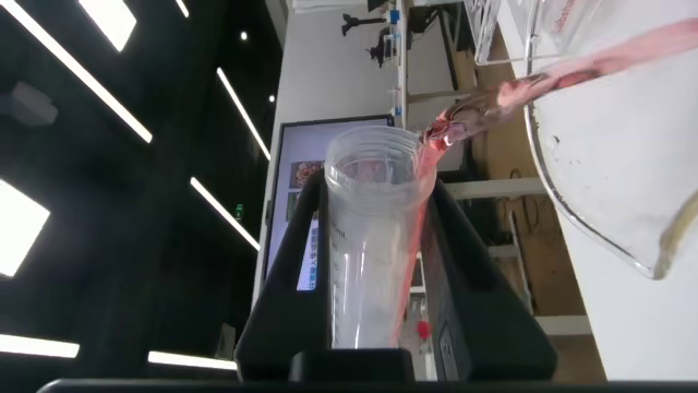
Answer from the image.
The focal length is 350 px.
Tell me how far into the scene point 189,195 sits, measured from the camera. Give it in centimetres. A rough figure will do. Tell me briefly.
Depth: 495 cm.
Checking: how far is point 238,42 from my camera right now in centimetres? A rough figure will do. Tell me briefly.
618 cm, roughly.
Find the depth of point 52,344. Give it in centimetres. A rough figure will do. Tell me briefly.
322 cm or so.
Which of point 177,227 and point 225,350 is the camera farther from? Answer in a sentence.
Point 225,350 is the more distant one.
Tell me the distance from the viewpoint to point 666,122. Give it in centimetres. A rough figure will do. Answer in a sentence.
Its depth is about 19 cm.
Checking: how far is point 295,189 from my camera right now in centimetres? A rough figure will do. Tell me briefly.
Depth: 336 cm.
